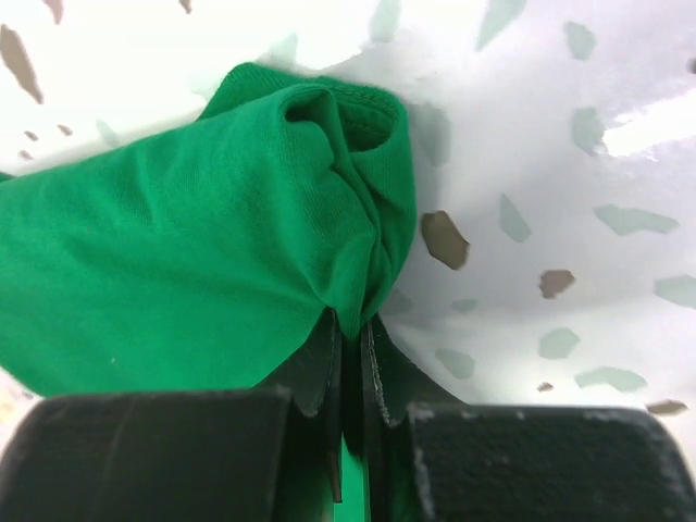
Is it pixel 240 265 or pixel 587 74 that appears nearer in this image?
pixel 587 74

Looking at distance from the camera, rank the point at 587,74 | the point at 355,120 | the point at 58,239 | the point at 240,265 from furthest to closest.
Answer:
1. the point at 58,239
2. the point at 240,265
3. the point at 355,120
4. the point at 587,74

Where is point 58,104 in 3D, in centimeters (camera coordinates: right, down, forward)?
(-10.6, -5.8, 14.9)

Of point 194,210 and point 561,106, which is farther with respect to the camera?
point 194,210

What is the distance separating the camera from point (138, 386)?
0.692 feet

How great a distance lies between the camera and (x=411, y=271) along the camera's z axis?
13.9cm

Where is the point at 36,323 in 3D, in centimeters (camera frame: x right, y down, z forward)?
(-16.1, 2.8, 21.2)

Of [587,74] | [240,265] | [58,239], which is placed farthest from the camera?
[58,239]

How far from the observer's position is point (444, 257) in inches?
5.20

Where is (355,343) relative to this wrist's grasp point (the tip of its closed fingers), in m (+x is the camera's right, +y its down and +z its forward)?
(0.001, 0.003, -0.031)

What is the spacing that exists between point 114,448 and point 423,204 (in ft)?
0.35

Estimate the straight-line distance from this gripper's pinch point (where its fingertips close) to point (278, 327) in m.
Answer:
0.03

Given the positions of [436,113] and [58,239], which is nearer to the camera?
[436,113]

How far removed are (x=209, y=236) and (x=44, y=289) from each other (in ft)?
0.36

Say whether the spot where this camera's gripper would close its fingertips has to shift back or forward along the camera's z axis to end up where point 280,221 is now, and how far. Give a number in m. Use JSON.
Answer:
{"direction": "back", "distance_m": 0.025}

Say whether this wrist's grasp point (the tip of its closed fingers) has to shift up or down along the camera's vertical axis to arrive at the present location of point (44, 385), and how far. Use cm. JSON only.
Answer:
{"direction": "down", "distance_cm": 5.1}

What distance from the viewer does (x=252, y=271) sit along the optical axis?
14.1 cm

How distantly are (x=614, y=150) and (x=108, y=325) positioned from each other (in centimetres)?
20.5

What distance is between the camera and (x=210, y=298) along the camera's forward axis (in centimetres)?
16.0

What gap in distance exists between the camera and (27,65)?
144 millimetres

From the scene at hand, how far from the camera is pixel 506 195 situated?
0.378 ft

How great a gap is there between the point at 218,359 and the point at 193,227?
0.07 m

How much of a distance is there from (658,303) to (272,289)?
0.381 ft

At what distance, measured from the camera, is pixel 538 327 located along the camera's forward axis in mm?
135

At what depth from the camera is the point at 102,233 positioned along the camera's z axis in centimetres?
15.3

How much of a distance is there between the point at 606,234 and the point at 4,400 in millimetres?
415

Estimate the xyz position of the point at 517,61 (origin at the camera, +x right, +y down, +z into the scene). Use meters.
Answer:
(0.037, -0.048, 0.098)
